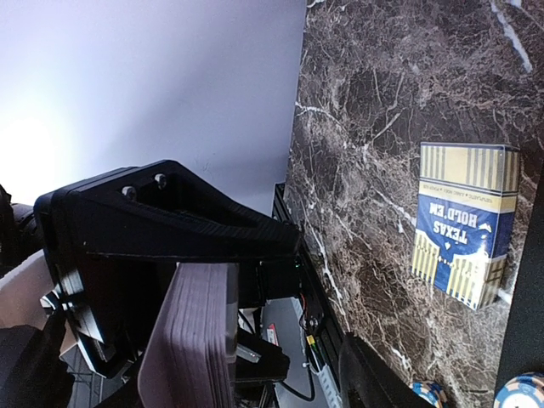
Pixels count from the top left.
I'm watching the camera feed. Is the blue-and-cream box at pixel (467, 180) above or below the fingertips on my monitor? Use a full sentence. In the picture, the blue-and-cream box at pixel (467, 180) is above the fingertips.
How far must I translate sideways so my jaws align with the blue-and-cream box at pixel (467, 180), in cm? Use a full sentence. The left/right gap between the gripper fingers and the blue-and-cream box at pixel (467, 180) measures 11.1 cm right.
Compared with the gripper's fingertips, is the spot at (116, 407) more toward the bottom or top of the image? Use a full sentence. The spot at (116, 407) is nearer the bottom of the image than the gripper's fingertips.
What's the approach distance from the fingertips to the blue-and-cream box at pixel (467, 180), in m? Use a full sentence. Looking down the gripper's axis, the fingertips are behind the blue-and-cream box at pixel (467, 180) by 0.063 m.
